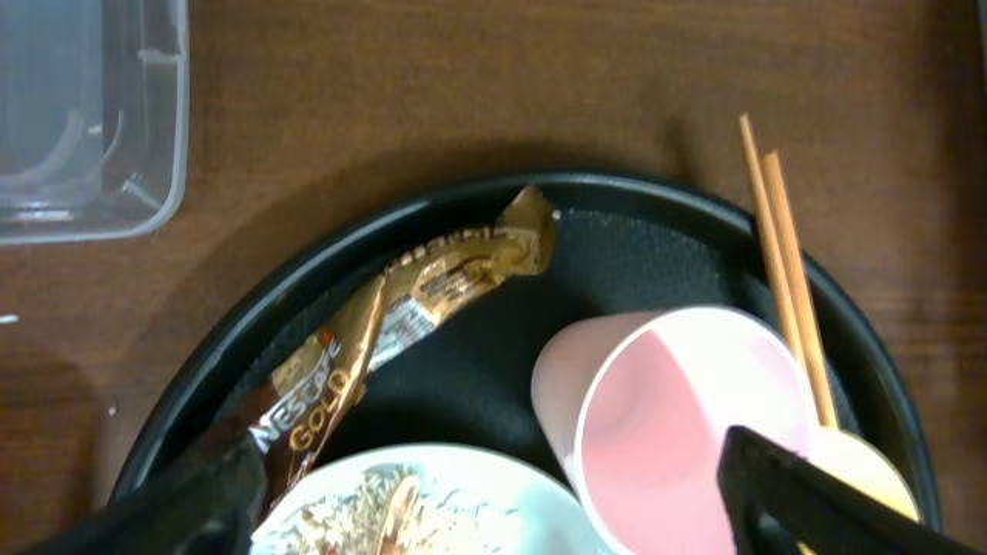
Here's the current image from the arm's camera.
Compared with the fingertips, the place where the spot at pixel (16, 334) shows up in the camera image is higher.
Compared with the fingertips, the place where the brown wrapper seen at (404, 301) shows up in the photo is higher.
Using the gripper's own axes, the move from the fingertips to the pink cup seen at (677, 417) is 73 mm to the right, 63 mm down and 82 mm forward.
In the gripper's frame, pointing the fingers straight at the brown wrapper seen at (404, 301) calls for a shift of 34 mm to the left and 22 mm down.
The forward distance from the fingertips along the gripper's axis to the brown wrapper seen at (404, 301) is 101 mm.
